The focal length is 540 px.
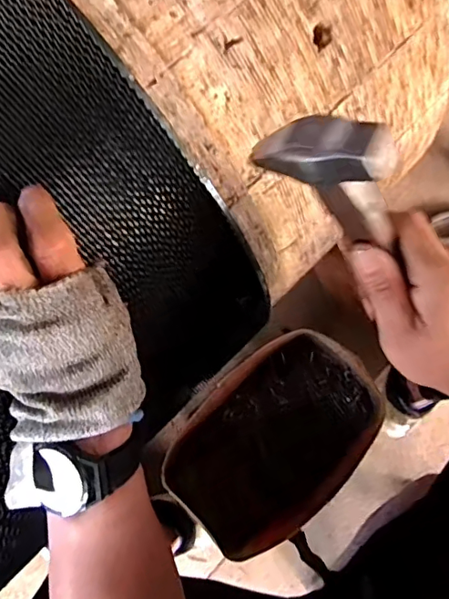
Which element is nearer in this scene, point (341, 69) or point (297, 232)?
point (341, 69)

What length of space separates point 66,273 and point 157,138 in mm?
122

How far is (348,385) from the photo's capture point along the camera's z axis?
53.3 centimetres

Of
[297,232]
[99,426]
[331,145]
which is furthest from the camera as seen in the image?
[297,232]

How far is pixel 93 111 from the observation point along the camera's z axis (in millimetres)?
318

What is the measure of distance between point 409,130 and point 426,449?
58.8 cm

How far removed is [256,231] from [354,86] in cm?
13.0

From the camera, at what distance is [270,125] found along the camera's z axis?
0.377 meters

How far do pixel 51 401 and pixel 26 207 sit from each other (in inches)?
4.21

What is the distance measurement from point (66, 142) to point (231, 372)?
262 mm

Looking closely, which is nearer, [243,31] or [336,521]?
[243,31]

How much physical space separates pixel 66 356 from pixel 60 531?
4.90 inches

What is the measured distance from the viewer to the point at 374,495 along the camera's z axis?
34.52 inches

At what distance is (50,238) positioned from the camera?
0.263 metres

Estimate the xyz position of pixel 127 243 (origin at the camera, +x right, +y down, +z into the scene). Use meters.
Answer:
(-0.064, -0.037, 0.353)

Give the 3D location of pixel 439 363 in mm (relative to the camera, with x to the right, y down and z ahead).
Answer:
(140, 41, 356)

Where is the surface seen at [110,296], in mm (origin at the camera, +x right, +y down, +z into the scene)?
(-64, -2, 296)

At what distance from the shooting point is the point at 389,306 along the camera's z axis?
0.337m

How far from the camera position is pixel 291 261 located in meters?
0.487

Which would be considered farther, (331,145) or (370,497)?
(370,497)

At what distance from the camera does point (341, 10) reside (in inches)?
14.72

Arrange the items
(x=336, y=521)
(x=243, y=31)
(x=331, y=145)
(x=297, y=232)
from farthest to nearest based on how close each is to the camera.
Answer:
(x=336, y=521), (x=297, y=232), (x=243, y=31), (x=331, y=145)

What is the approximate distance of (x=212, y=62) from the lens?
0.343m
